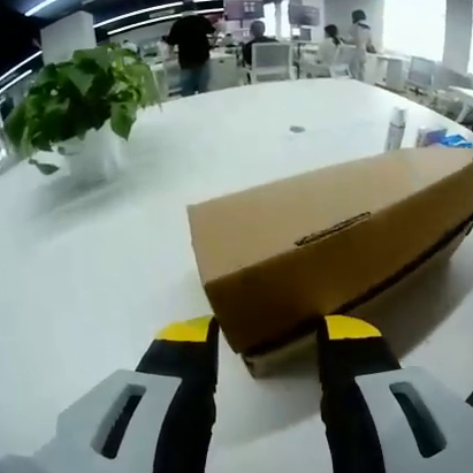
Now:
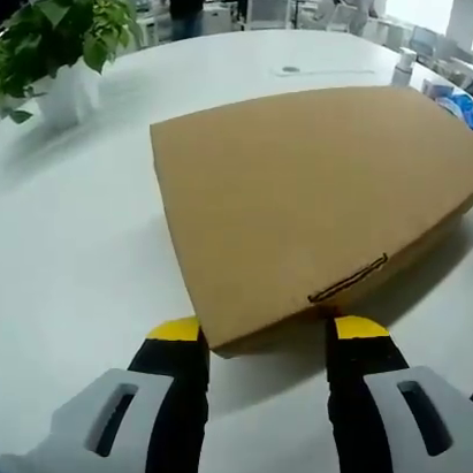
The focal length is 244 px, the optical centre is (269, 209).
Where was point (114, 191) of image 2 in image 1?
[152, 252]
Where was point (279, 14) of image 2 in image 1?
[282, 59]
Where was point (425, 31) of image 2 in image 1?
[422, 61]
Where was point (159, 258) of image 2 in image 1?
[199, 310]
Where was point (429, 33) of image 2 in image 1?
[426, 63]
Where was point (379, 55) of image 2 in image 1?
[379, 104]
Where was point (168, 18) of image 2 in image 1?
[176, 66]
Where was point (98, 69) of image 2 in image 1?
[125, 136]
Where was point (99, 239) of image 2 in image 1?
[143, 294]
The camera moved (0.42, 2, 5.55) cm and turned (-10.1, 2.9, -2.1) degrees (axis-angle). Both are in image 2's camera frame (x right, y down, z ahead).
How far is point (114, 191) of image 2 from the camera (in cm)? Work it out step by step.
In image 1: (152, 252)
Lens distortion: too large to triangulate
Depth: about 23.6 cm
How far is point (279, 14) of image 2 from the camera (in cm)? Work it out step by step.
In image 1: (282, 59)
Lens distortion: too large to triangulate
Depth: about 188.0 cm
